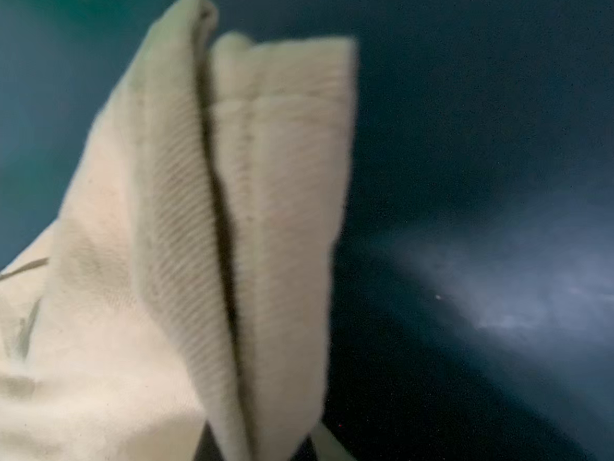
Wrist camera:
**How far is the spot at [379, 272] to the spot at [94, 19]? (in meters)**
0.141m

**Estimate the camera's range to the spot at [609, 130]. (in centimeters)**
9.1cm

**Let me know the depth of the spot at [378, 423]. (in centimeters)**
14.5cm

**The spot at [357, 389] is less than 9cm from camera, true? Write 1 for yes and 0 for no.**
0

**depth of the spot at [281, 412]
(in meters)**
0.071m

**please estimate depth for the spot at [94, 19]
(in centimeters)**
12.2cm

